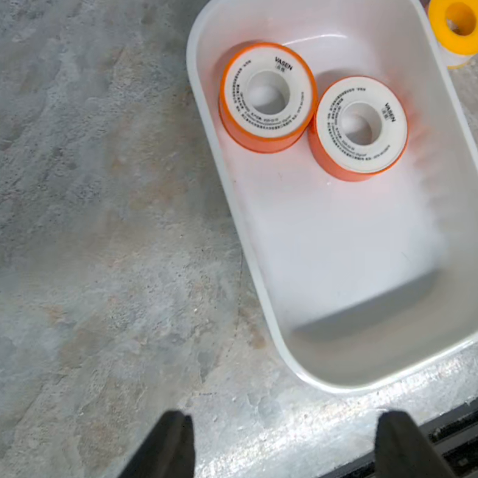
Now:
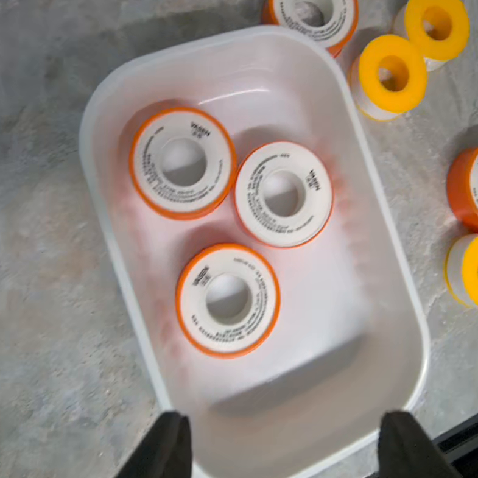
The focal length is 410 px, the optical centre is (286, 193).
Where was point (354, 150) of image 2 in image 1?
[431, 78]
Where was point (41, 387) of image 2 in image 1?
[135, 302]
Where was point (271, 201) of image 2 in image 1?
[347, 134]
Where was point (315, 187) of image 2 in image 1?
[390, 118]
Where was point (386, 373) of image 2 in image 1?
[462, 305]
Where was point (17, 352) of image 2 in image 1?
[114, 267]
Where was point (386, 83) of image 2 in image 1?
[453, 30]
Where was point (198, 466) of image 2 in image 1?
[287, 373]
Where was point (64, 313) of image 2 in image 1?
[157, 234]
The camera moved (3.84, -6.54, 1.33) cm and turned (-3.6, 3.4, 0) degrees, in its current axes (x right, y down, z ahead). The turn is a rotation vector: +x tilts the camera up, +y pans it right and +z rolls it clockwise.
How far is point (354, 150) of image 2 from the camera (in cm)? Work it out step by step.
Same point in image 1: (431, 78)
Lens distortion: small, but non-square pixels can throw off triangulation
Depth by eye: about 26.9 cm
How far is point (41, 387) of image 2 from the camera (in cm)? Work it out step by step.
Same point in image 1: (135, 302)
Lens distortion: small, but non-square pixels can throw off triangulation
Depth by eye: about 26.5 cm
